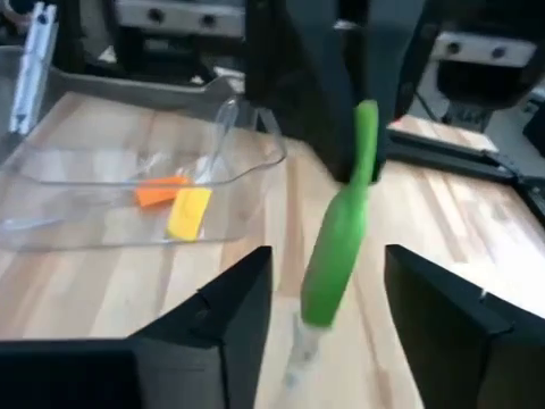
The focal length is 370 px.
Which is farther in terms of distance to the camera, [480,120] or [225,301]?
[480,120]

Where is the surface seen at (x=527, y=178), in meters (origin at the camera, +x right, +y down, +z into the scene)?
(0.446, -0.045, 0.608)

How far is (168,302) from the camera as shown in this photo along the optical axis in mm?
323

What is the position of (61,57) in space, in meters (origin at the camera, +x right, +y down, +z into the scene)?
(-0.263, -0.184, 0.482)

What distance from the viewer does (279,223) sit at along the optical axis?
425 mm

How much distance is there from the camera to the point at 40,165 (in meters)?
0.405

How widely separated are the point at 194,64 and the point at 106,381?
151mm

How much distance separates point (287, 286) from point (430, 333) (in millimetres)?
291

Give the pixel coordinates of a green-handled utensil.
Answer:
(333, 260)

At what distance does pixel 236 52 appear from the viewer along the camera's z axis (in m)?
0.154

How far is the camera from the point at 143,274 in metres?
0.337

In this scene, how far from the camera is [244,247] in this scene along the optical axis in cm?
38.8

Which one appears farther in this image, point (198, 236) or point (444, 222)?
point (444, 222)

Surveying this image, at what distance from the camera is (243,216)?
0.370 m

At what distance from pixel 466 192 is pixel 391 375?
37.6 centimetres

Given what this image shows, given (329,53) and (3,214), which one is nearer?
(329,53)

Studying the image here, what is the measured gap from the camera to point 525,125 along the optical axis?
3.522 metres

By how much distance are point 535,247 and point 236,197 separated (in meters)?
0.457
